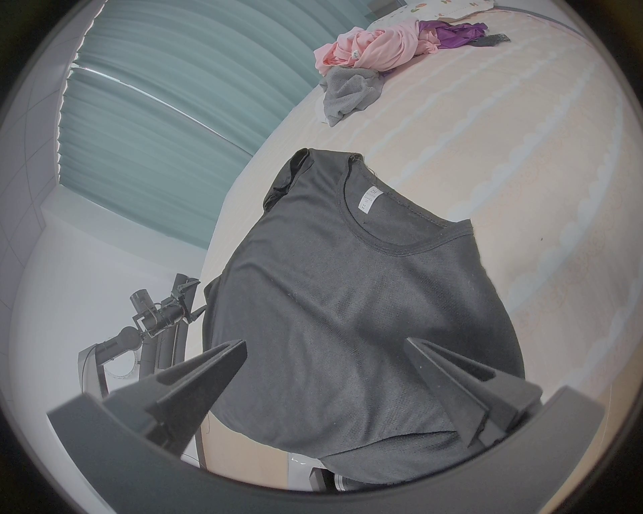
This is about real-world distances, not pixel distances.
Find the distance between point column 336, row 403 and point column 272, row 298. 16.6 cm
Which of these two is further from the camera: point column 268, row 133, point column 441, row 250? point column 268, row 133
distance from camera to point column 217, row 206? 176.4 cm
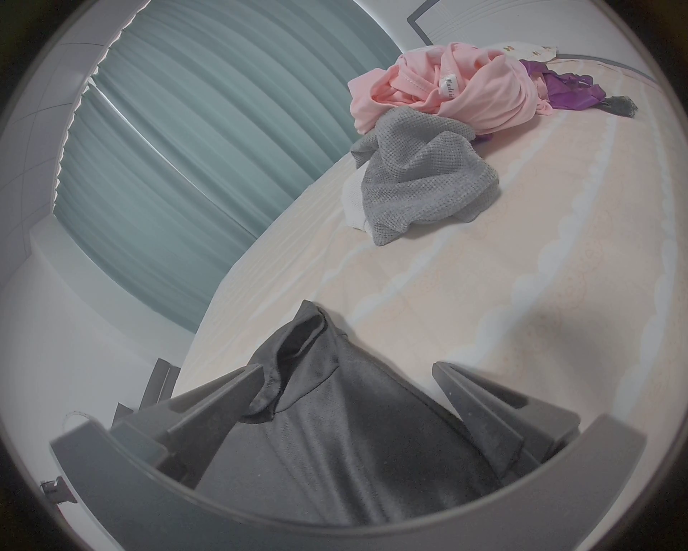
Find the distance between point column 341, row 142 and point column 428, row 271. 129.8 cm
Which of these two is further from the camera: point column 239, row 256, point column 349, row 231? point column 239, row 256
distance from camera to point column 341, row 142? 107.4 cm
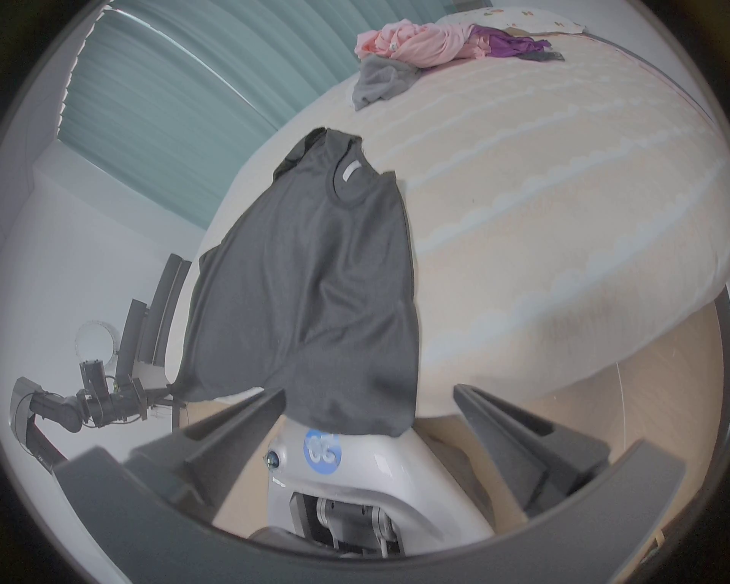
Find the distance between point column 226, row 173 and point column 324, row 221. 205.6 cm
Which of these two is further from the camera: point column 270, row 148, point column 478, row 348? point column 270, row 148
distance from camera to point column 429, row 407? 11.8 cm
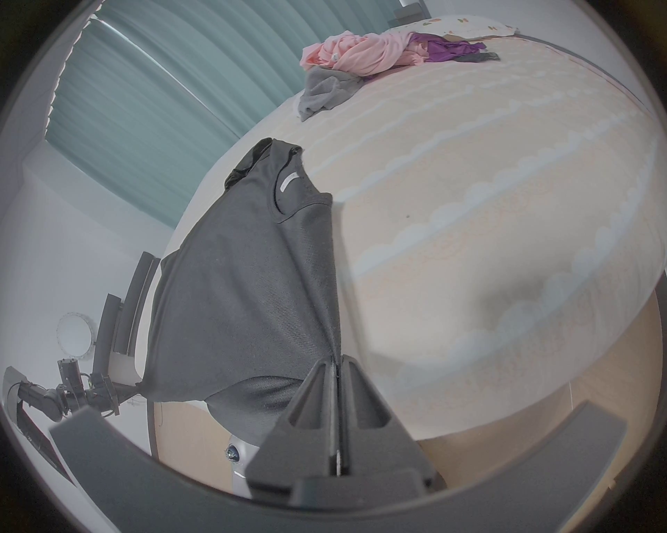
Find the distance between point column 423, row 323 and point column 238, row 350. 15.2 cm
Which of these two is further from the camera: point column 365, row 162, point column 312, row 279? point column 365, row 162
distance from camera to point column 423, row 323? 8.7 cm
